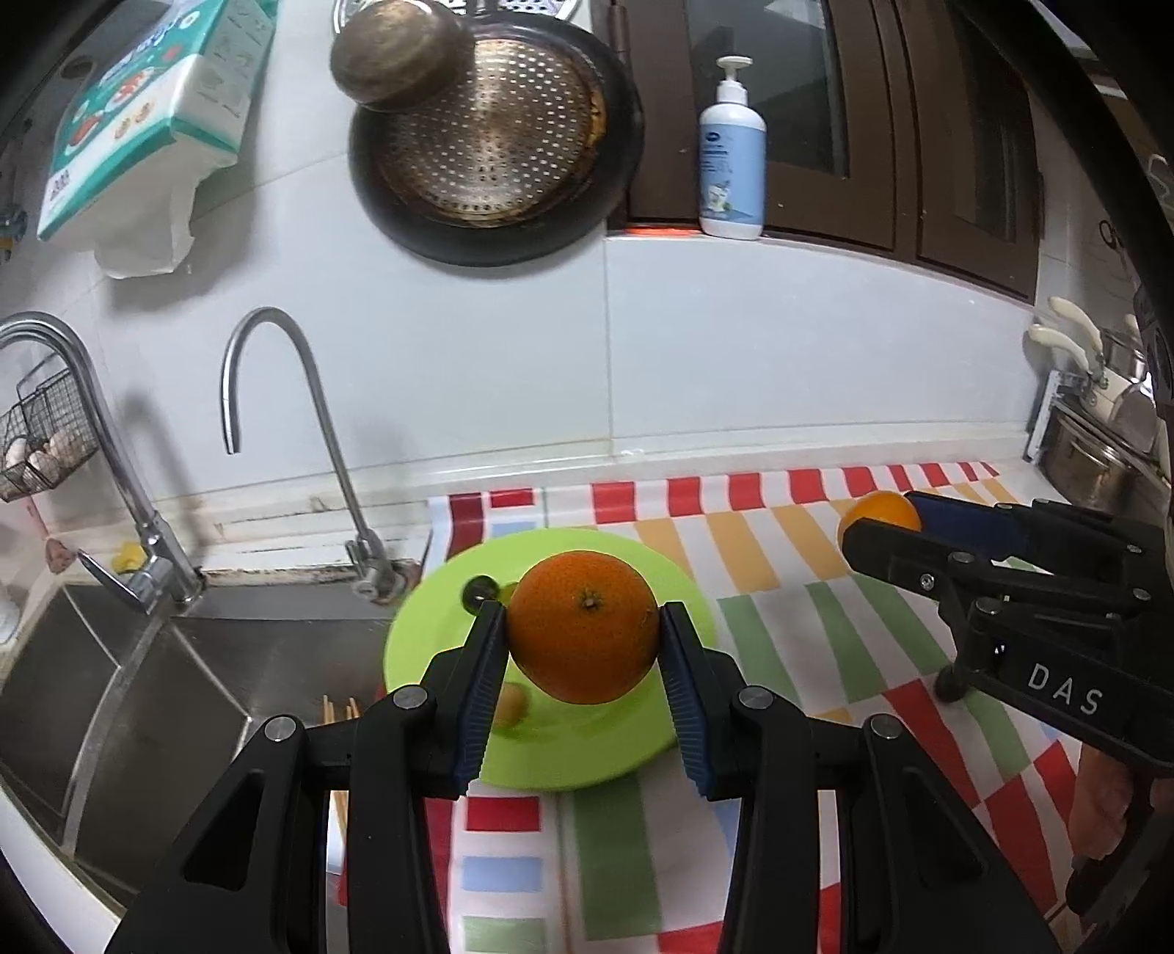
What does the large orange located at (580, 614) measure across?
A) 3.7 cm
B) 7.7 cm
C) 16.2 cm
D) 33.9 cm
A) 3.7 cm

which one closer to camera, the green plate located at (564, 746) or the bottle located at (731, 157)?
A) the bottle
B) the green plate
B) the green plate

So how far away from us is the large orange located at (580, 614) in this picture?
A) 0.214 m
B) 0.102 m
B) 0.102 m

